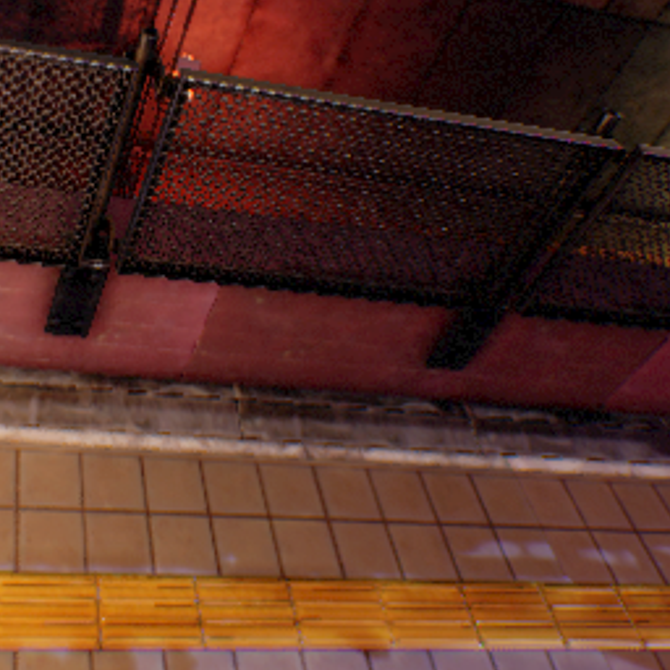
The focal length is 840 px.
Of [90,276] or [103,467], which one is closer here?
[90,276]

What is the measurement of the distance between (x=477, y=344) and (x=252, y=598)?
6.63 ft

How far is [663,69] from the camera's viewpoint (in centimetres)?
1878

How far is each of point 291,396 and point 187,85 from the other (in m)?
2.54

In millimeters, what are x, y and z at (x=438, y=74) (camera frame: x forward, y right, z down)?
(17216, 2030, -5320)

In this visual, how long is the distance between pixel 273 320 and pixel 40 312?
1.34 metres

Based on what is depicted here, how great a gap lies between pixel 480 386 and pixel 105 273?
2.79 m

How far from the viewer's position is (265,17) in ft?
49.2

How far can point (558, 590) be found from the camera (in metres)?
5.42

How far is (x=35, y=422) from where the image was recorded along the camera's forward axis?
4562mm

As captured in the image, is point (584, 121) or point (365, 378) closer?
point (365, 378)

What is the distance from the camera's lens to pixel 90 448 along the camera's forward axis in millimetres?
4629

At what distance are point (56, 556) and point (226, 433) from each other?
1274 mm

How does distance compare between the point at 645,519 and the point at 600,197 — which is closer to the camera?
the point at 600,197

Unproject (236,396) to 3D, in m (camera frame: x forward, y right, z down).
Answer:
(5.26, -0.63, 0.35)

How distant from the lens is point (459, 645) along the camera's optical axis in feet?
16.1

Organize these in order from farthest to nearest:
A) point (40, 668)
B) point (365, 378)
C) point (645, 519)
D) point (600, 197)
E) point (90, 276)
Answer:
point (645, 519)
point (365, 378)
point (600, 197)
point (90, 276)
point (40, 668)

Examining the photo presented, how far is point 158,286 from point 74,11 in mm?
11345

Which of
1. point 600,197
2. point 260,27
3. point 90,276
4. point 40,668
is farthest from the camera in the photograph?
point 260,27

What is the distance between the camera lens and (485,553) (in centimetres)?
537

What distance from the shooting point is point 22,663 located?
3816 millimetres

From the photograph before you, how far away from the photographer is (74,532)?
14.1ft

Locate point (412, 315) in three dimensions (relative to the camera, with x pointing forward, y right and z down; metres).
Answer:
(5.24, 0.41, -0.15)
